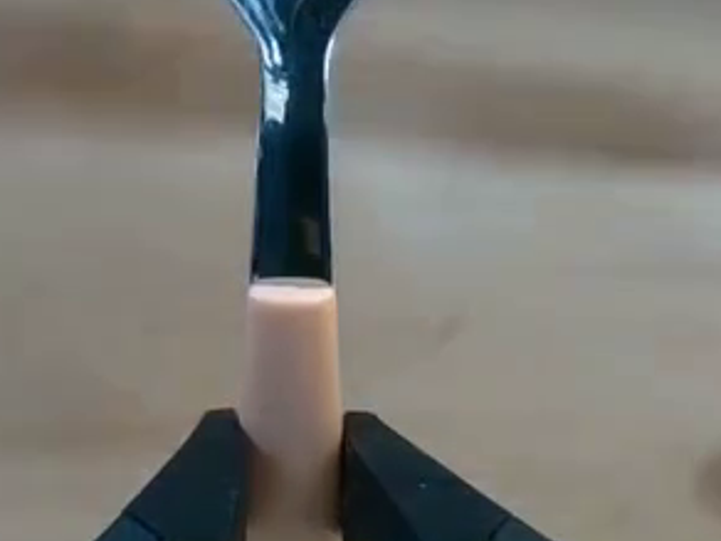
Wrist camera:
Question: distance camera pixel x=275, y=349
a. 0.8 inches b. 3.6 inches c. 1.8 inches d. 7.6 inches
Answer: b

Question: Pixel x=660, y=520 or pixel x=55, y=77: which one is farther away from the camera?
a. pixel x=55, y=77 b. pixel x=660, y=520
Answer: b

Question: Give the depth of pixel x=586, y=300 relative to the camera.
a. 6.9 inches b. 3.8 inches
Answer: a

